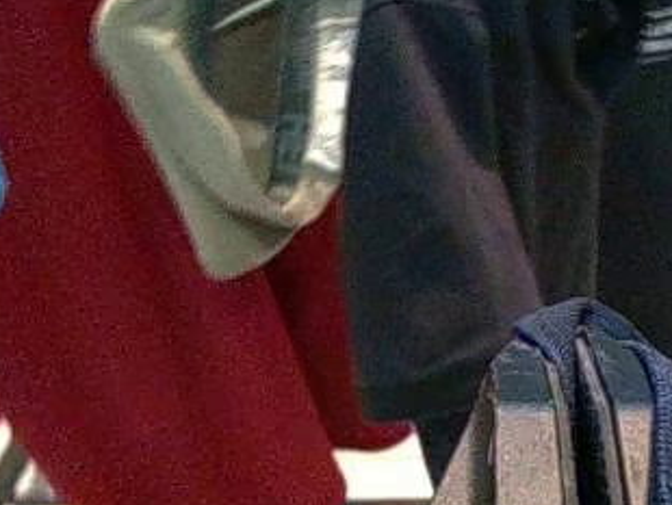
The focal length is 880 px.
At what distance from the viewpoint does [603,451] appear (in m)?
0.071

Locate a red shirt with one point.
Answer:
[35, 232]

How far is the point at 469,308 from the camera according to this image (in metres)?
0.370

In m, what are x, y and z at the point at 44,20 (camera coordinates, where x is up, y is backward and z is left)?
(0.131, -0.520, 0.162)

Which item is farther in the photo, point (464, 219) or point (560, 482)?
point (464, 219)

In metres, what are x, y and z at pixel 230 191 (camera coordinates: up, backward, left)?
(0.033, -0.484, 0.055)

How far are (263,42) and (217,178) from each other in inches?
3.09

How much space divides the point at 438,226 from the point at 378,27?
0.090 metres

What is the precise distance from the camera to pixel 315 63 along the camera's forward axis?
48.7 centimetres

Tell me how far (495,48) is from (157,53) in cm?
16.3

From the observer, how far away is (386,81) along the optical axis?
377mm

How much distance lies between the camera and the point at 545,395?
0.081 m

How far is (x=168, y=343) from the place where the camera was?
64.6 centimetres

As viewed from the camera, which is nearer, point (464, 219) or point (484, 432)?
point (484, 432)

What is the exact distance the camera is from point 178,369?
0.664 meters

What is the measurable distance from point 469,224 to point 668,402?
0.979 feet

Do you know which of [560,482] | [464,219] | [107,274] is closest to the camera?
[560,482]

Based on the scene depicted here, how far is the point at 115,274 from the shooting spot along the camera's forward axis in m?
0.599
